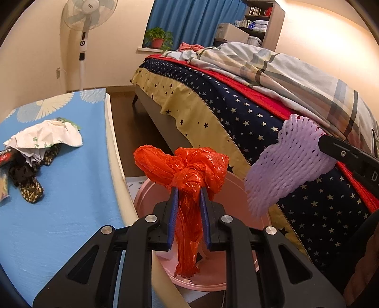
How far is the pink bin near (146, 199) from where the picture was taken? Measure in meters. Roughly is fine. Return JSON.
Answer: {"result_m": 0.24}
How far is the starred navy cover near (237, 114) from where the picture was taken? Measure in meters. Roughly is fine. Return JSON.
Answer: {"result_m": 0.28}
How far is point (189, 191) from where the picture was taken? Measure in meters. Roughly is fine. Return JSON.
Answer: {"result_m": 0.12}
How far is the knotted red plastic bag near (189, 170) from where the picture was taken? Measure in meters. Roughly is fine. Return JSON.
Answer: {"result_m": 0.13}
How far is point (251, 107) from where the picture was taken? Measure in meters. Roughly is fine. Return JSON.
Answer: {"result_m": 0.27}
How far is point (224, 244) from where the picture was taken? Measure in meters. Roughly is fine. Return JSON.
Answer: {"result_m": 0.06}
